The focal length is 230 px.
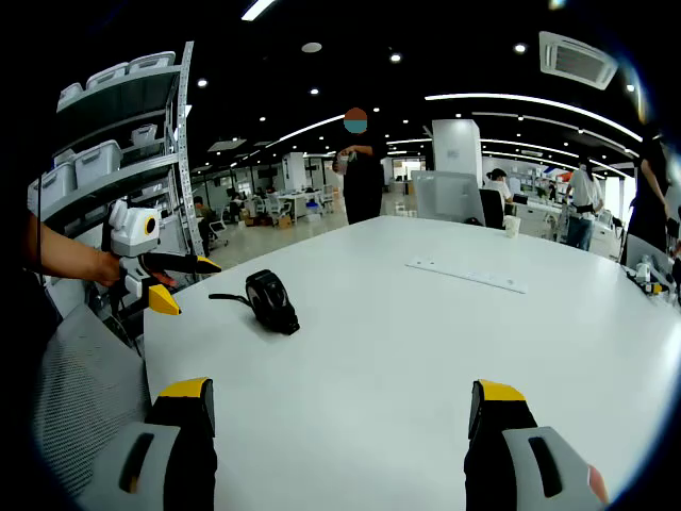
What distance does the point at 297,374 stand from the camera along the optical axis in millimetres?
249

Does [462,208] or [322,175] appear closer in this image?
[462,208]

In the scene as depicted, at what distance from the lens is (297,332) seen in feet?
1.07

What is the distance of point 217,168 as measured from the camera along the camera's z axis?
5.00m

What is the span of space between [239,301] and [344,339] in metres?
0.25

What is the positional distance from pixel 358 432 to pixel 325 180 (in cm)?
568.8

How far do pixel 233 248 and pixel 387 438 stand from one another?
13.084ft

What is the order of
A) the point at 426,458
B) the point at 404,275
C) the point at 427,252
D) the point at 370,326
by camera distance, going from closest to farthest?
the point at 426,458 → the point at 370,326 → the point at 404,275 → the point at 427,252

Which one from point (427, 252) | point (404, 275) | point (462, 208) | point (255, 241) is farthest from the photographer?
point (255, 241)

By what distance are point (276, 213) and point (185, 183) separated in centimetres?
406.7

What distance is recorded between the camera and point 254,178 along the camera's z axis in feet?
17.64

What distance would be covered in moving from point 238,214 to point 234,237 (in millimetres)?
1235

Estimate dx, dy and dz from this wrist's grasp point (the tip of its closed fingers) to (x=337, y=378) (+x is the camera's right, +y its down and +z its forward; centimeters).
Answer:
(-1.0, 6.0, 11.4)

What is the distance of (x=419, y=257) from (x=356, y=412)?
44.4 centimetres

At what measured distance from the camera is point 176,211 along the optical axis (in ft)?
3.47

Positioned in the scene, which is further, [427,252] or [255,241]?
[255,241]

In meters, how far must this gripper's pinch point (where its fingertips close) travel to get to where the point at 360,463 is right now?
0.10

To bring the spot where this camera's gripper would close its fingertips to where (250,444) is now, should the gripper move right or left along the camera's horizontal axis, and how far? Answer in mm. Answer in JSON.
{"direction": "left", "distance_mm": 93}

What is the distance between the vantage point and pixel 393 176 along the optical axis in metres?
4.82

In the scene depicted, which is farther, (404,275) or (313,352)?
(404,275)

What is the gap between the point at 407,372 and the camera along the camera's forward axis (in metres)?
0.24

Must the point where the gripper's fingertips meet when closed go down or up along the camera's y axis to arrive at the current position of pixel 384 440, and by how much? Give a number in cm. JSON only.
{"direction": "down", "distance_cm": 9.0}

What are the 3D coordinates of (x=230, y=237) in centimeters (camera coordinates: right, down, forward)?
(-237.5, -73.0, 431.5)

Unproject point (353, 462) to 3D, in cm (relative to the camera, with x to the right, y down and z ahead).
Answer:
(0.9, 16.3, 14.2)

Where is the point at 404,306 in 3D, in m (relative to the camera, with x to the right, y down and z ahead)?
(0.103, 0.056, 0.362)

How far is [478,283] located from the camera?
398mm

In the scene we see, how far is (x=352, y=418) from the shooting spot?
0.613ft
